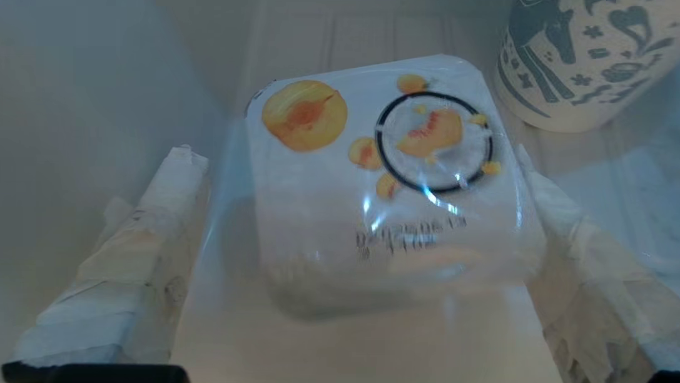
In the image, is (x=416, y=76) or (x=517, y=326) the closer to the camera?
(x=416, y=76)

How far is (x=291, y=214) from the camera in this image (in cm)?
9.2

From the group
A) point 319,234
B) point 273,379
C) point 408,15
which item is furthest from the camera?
point 408,15

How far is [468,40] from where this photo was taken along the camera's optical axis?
19.0 centimetres

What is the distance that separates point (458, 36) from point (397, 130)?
0.118m

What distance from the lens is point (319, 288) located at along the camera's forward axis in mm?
92

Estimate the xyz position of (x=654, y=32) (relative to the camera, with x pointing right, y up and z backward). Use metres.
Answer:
(0.087, 0.044, -0.119)

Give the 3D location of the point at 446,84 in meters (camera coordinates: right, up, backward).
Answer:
(0.027, 0.027, -0.104)

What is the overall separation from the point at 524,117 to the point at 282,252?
4.91 inches

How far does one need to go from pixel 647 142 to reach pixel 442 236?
0.403ft

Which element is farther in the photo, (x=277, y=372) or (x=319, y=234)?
(x=277, y=372)

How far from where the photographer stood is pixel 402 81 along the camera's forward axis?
10.4 centimetres

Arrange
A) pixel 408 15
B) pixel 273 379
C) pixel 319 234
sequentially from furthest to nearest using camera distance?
pixel 408 15 > pixel 273 379 > pixel 319 234

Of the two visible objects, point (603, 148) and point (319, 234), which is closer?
point (319, 234)

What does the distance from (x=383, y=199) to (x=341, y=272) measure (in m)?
0.019

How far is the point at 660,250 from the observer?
0.481ft

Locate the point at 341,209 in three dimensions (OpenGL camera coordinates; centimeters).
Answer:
(0.0, -0.4, -9.2)

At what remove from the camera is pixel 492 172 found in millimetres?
96

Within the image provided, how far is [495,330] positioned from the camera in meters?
0.138

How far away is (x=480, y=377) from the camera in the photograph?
0.435 feet

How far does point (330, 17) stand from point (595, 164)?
0.439 ft

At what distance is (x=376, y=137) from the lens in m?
0.097
